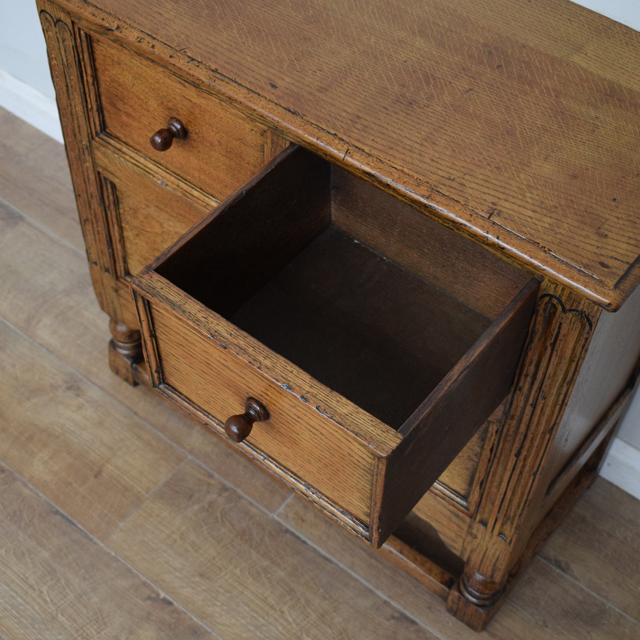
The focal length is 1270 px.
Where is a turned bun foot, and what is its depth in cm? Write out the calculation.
Position in the image: (124, 351)
Edge pixels: (122, 323), (132, 386)
Size in the image = √((132 - 122)² + (386 - 323)²) = 64 px
Real size ≈ 9.1 cm
Distance from the camera = focal length · real size / size in the image = 1270 · 9.1 / 64 = 180.6 cm
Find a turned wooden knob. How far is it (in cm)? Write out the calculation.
Position in the image: (246, 420)
Edge pixels: (228, 437), (262, 404)
Size in the image = √((262 - 228)² + (437 - 404)²) = 47 px
Real size ≈ 4.5 cm
Distance from the camera = focal length · real size / size in the image = 1270 · 4.5 / 47 = 121.6 cm
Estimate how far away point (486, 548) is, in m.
1.503
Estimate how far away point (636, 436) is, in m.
1.712
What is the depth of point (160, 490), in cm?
172.9
